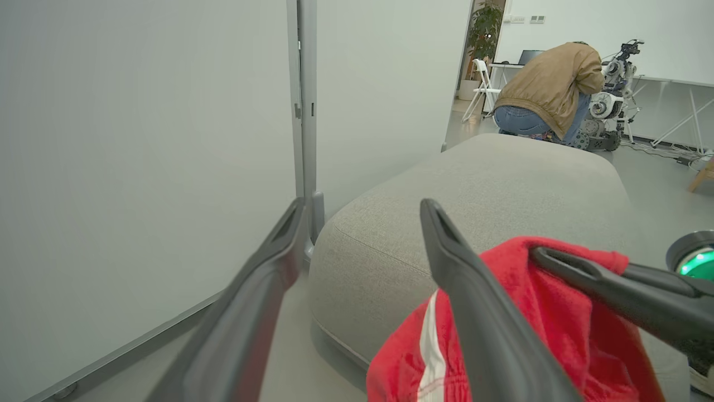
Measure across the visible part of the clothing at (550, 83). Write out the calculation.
True size ~ 40.7 cm
Edges: (526, 64), (577, 104)
Size in the image = sqrt((577 - 526)**2 + (104 - 64)**2) = 65 px
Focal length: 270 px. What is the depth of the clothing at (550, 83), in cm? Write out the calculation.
Depth = focal length * true size / size in the image = 270 * 40.7 / 65 = 169.1 cm
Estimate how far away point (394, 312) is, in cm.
40.6
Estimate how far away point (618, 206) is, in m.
0.55
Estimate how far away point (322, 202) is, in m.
0.84
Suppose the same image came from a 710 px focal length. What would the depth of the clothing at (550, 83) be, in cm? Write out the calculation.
Depth = focal length * true size / size in the image = 710 * 40.7 / 65 = 444.6 cm
